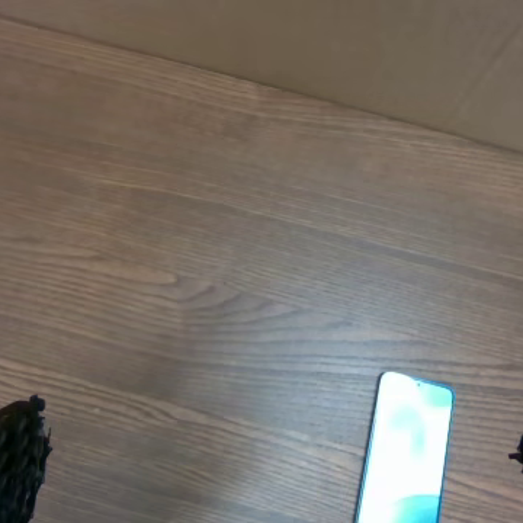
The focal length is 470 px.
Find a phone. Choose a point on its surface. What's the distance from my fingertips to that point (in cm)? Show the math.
Where the fingertips would meet: pixel (266, 429), depth ≈ 9.5 cm
Phone: pixel (410, 429), depth ≈ 45.7 cm
Ahead = object depth - fingertip depth = 45.7 - 9.5 = 36.2 cm
Right of the fingertips ≈ 13.6 cm
Down from the fingertips ≈ 12.8 cm
Distance = √(ahead² + right² + down²) = √(36.2² + 13.6² + 12.8²) = 40.7 cm
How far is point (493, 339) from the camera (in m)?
0.498
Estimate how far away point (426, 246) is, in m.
0.524
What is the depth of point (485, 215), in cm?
54.1
